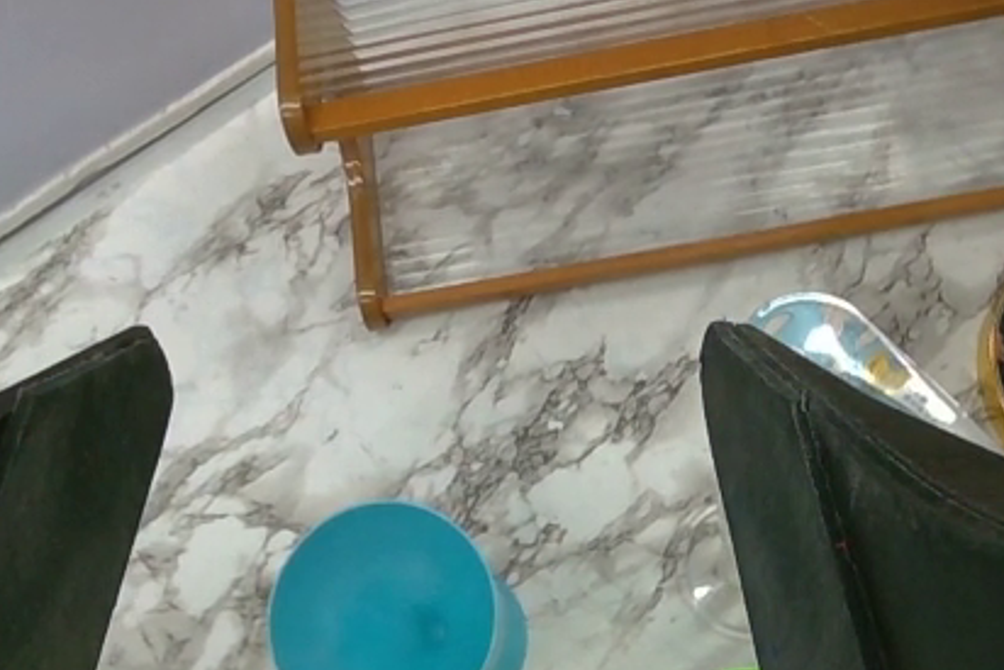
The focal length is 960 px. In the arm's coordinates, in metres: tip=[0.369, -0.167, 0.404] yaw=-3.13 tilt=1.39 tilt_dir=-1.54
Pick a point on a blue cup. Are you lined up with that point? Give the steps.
Blue cup: pixel (398, 634)
Where the gripper would land, going straight down: (565, 631)
Gap right in the image ≈ -0.064 m
Gap up in the image ≈ -0.010 m
Image right, in the arm's axes = (cos(yaw), sin(yaw)) = (cos(-3.13), sin(-3.13)) = (-1.000, -0.012)
Image up, in the arm's axes = (-sin(yaw), cos(yaw)) = (0.012, -1.000)
Move = gap right × image right + gap up × image up = -0.064 × (-1.000, -0.012) + (-0.010) × (0.012, -1.000) = (0.064, 0.011) m
New position = tip + move = (0.369, -0.167) + (0.064, 0.011) = (0.433, -0.156) m
Distance to move = √(0.064² + 0.011²) = 0.065 m
Lined up (within 0.02 m)? 0.065 ≥ 0.02, so no
